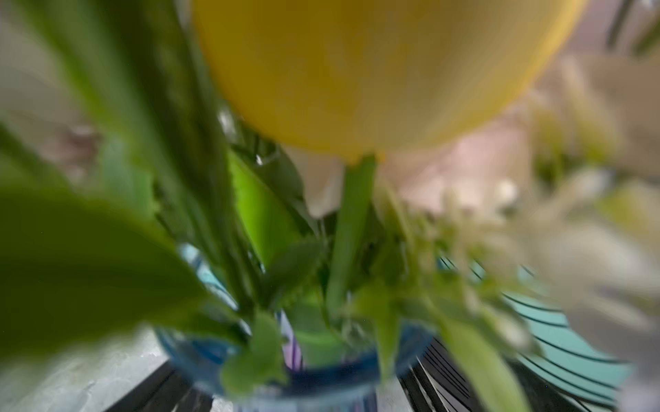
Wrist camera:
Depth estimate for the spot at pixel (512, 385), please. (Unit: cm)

6.6 cm.

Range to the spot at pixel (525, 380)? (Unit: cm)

6.7 cm.

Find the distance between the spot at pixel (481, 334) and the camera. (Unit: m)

0.079 m.

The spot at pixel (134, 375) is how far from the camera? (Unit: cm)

24.9 cm.

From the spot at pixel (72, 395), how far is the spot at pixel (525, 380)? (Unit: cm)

37.6 cm.

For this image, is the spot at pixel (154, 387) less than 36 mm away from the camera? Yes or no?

No.

